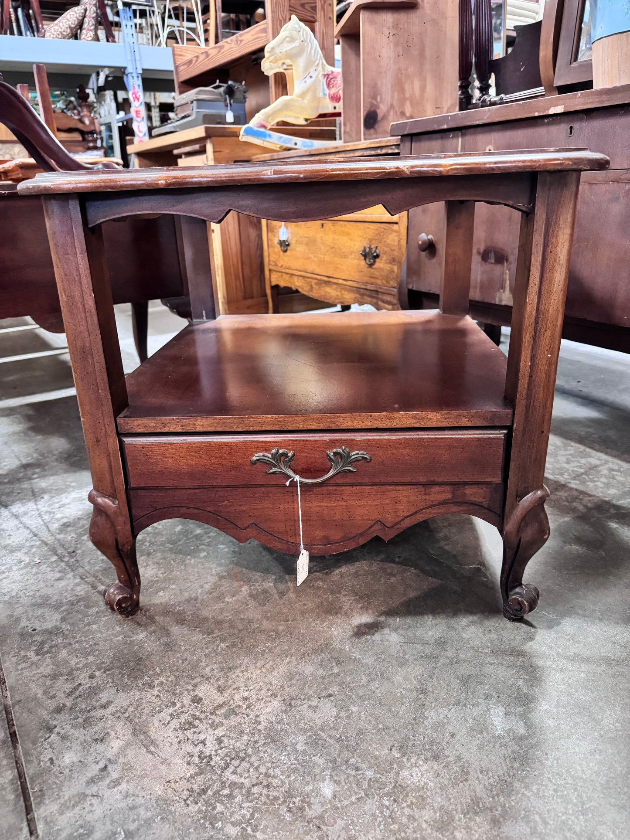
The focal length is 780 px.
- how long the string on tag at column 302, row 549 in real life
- 131mm.
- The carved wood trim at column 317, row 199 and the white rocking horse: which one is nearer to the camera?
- The carved wood trim.
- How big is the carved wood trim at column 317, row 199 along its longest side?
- 476mm.
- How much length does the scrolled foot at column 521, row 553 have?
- 159mm.
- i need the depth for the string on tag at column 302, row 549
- 948mm.
